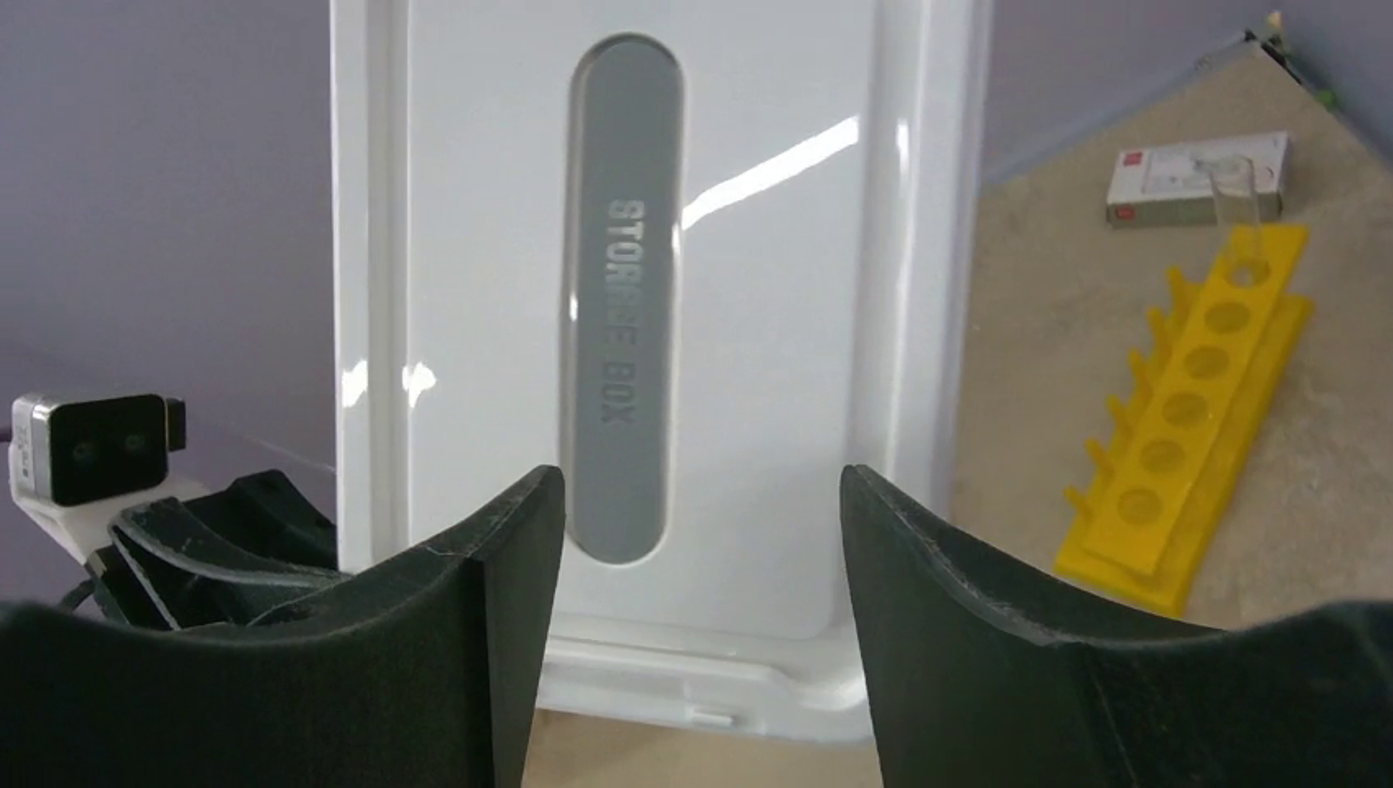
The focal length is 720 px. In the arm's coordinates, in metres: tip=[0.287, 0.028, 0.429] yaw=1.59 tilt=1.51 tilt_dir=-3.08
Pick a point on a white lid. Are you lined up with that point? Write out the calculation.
White lid: at (795, 370)
Spot straight below the gripper: (1120, 746)
Error right in the picture ≈ 0.007 m, ignoring height (the point only appears left of the landing spot because of the viewpoint)
Error up in the picture ≈ 0.045 m
Picture right, in the arm's axes = (cos(yaw), sin(yaw)) = (cos(1.59), sin(1.59)) = (-0.019, 1.000)
Picture up, in the arm's axes = (-sin(yaw), cos(yaw)) = (-1.000, -0.019)
Move = error right × picture right + error up × picture up = 0.007 × (-0.019, 1.000) + 0.045 × (-1.000, -0.019) = (-0.045, 0.006) m
New position = tip + move = (0.287, 0.028) + (-0.045, 0.006) = (0.242, 0.034) m
Length of the move = √((-0.045)² + 0.006²) = 0.045 m
Lined up (within 0.02 m)? 0.045 ≥ 0.02, so no
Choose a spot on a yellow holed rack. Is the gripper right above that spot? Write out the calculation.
Yellow holed rack: at (1149, 509)
Spot straight below the gripper: (1120, 746)
Error right in the picture ≈ 0.063 m
Error up in the picture ≈ 0.104 m
Picture right, in the arm's axes = (cos(yaw), sin(yaw)) = (cos(1.59), sin(1.59)) = (-0.019, 1.000)
Picture up, in the arm's axes = (-sin(yaw), cos(yaw)) = (-1.000, -0.019)
Move = error right × picture right + error up × picture up = 0.063 × (-0.019, 1.000) + 0.104 × (-1.000, -0.019) = (-0.105, 0.061) m
New position = tip + move = (0.287, 0.028) + (-0.105, 0.061) = (0.182, 0.089) m
Length of the move = √((-0.105)² + 0.061²) = 0.121 m
Lined up (within 0.02 m)? 0.121 ≥ 0.02, so no
